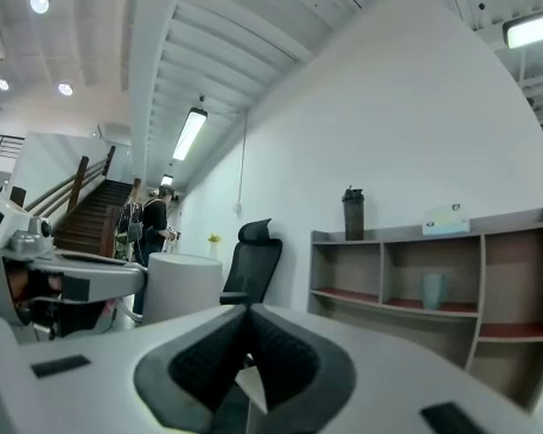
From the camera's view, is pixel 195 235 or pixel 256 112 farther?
pixel 195 235

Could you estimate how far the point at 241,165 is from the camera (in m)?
1.814

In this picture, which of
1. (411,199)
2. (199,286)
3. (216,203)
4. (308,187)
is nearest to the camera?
(199,286)

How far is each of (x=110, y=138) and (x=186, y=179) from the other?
2.935 meters

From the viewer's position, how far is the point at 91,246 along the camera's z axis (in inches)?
108.67

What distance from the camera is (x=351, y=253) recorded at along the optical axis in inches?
30.49

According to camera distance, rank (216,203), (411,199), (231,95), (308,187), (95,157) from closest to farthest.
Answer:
1. (411,199)
2. (308,187)
3. (231,95)
4. (216,203)
5. (95,157)

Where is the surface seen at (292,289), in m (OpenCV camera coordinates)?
(0.126, 0.420, 1.003)

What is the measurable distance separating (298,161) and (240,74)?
1.226 metres

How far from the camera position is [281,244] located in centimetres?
102.1

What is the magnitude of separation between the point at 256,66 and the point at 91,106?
13.287 ft

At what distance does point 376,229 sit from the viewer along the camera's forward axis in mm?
696

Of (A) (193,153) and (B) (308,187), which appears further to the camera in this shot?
(A) (193,153)

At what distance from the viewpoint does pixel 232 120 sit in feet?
7.083

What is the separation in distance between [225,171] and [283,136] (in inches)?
41.86

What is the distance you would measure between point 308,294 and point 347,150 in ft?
2.375

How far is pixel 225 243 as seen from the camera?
5.922ft

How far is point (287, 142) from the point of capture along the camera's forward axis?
127.4 centimetres

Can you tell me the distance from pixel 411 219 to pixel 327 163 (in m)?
0.520

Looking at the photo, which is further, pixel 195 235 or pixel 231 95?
pixel 195 235

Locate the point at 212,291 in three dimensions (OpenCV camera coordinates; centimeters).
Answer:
(-5.9, 7.7, 16.9)

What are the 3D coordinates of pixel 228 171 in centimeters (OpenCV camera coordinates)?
(-51.5, -55.6, 208.5)

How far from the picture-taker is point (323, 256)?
2.728 ft
